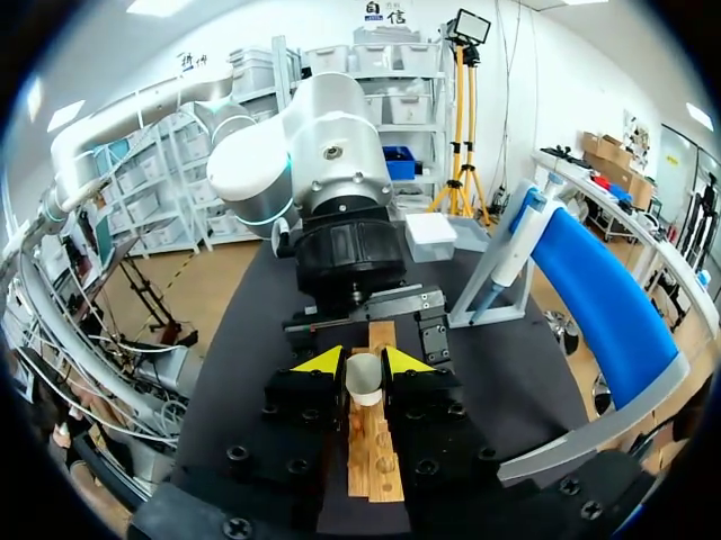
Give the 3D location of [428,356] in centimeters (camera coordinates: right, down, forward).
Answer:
(5.0, 7.4, 17.4)

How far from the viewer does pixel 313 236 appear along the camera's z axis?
12.8 centimetres

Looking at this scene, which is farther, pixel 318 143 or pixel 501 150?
pixel 501 150

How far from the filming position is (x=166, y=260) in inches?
84.17

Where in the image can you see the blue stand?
(610, 304)

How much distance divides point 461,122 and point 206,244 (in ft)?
8.53

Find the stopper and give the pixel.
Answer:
(364, 378)

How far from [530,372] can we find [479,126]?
7.729 feet

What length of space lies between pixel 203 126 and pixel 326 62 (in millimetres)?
1323

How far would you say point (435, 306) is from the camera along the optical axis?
173mm

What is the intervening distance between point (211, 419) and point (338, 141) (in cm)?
44.5

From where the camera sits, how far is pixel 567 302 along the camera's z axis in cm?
16.7

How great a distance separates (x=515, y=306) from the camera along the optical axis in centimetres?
39.7

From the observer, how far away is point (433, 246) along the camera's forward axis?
1.748 feet

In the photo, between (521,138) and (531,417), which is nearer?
(531,417)

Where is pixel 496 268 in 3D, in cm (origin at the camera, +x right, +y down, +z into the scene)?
(15.8, 0.6, 25.6)

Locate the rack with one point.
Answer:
(373,455)

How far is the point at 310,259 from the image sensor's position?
0.13 m

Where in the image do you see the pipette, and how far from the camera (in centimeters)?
[518,250], 22.2 centimeters

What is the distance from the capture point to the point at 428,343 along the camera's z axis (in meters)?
0.18

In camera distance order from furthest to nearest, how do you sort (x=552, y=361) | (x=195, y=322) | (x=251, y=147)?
(x=195, y=322) → (x=552, y=361) → (x=251, y=147)
